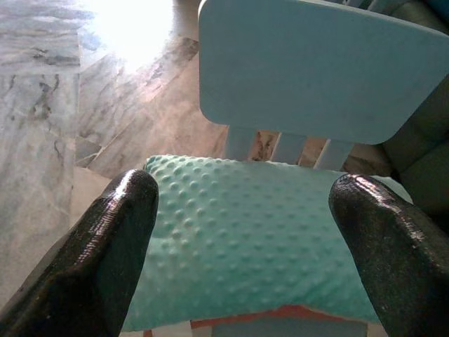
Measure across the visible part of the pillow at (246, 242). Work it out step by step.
Physical size ≈ 20.3 cm
Opposite edges: (244, 162), (249, 312)
Size in the image = √((249 − 244)² + (312 − 162)²) = 150 px
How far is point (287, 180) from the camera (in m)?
0.417
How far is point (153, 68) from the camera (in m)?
1.230
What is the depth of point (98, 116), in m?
1.018
